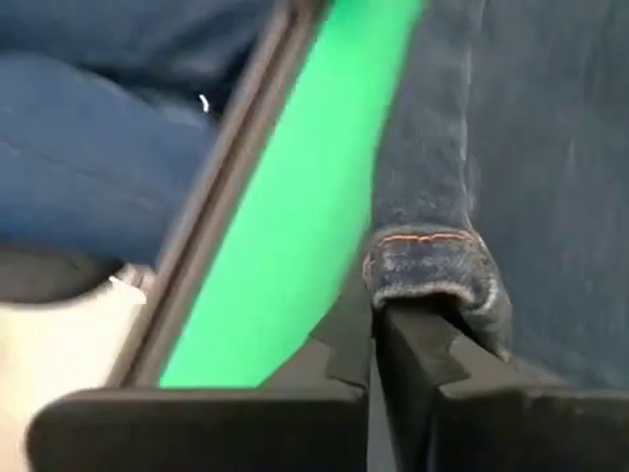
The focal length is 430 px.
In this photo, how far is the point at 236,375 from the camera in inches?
6.46

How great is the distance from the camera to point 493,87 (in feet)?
0.557

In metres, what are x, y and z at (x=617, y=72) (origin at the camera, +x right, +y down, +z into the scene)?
(0.125, -0.067, 0.170)

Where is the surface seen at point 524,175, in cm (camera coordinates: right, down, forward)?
(8.5, -2.5, 16.8)

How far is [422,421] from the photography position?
67 millimetres

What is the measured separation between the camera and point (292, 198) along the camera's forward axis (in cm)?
17.4

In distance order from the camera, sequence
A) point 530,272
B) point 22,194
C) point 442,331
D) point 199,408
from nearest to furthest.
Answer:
1. point 199,408
2. point 442,331
3. point 530,272
4. point 22,194

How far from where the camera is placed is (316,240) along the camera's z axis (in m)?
0.168

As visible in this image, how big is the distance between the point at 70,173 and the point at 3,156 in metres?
0.060

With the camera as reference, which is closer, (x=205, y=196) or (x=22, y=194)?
(x=205, y=196)

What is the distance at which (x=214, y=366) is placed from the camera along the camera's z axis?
166mm

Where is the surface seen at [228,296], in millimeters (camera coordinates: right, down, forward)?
(-34, 24, 171)

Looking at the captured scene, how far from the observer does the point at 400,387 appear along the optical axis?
79mm

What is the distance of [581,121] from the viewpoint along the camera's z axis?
171 millimetres

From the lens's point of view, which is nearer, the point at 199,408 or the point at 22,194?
the point at 199,408

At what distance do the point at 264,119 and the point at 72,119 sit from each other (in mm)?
308

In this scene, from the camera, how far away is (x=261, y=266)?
0.560ft

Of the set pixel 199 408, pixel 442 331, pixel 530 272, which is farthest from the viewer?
pixel 530 272

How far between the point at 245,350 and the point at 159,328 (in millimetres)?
38

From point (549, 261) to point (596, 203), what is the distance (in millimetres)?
32

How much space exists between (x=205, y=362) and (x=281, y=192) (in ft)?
0.243

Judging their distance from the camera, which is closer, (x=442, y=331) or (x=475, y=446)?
(x=475, y=446)

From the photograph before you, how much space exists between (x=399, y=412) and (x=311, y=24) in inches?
6.64
